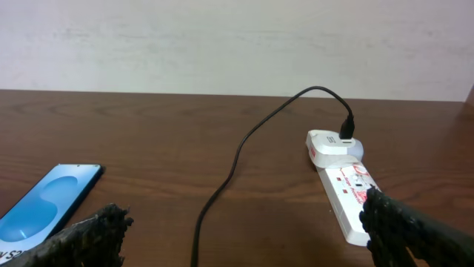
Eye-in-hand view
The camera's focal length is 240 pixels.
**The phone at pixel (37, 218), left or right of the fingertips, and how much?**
231 mm to the left

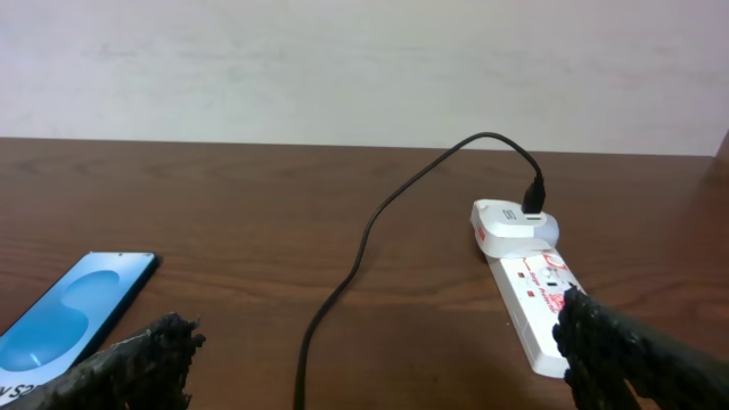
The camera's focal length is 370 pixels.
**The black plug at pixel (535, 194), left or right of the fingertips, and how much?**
158 mm to the right

